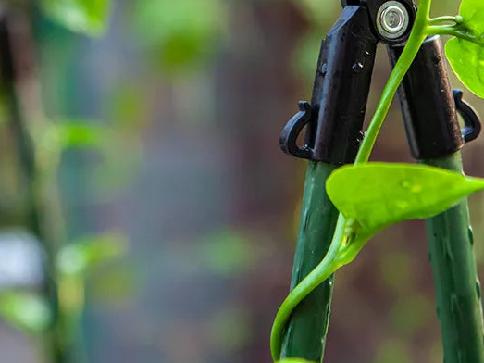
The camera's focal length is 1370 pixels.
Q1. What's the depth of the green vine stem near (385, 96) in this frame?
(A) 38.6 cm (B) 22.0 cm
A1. A

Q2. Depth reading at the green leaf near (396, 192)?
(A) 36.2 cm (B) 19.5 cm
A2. A

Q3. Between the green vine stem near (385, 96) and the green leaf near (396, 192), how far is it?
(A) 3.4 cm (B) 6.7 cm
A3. A

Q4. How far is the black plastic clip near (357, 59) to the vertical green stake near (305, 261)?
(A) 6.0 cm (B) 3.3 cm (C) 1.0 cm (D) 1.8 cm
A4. A

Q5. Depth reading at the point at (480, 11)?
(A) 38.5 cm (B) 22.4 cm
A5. A

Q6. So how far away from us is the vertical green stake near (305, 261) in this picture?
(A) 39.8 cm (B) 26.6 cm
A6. A

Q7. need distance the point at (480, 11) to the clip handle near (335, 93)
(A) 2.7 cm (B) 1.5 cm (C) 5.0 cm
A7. C

